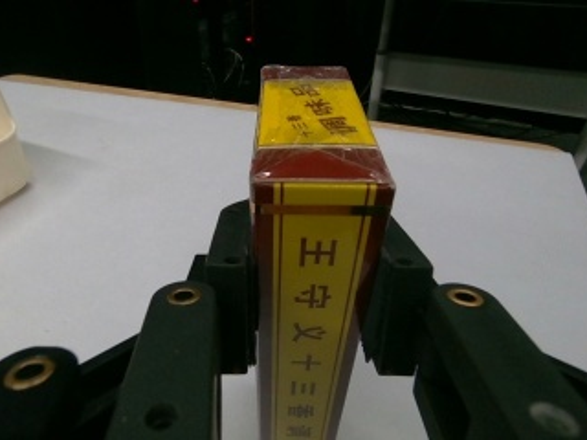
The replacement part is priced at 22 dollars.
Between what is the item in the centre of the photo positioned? Between the two gripper jaws
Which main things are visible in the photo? Box, gripper jaws, white table, pale object at left
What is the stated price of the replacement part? The replacement part is priced at 22 dollars.
How much farther off is the surface at [459, 96] than the small red-and-yellow box located at [316, 275] (millimetres)? Answer in JSON. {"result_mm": 1454}
Tell me whether the surface at [76, 132] is closer to the camera than the surface at [208, 72]. Answer in JSON. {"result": true}
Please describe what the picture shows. A dark robotic gripper holds an upright red and yellow box with printed characters in front of a white tabletop.
